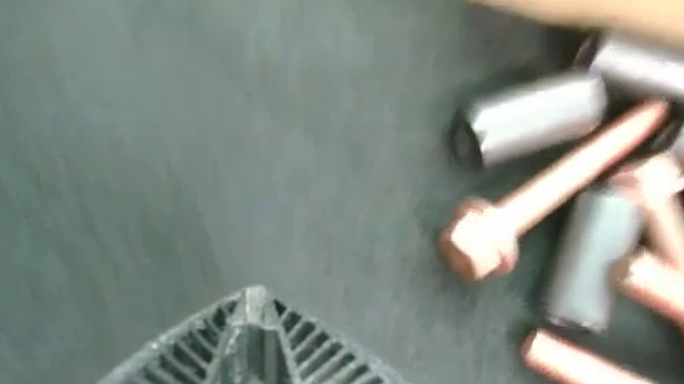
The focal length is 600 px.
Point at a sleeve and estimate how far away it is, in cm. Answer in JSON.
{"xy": [536, 119], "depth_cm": 15.6}
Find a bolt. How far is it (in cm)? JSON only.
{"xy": [544, 197], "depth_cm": 15.4}
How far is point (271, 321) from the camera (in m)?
0.115
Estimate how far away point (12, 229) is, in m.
0.154
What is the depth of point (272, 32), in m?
0.165
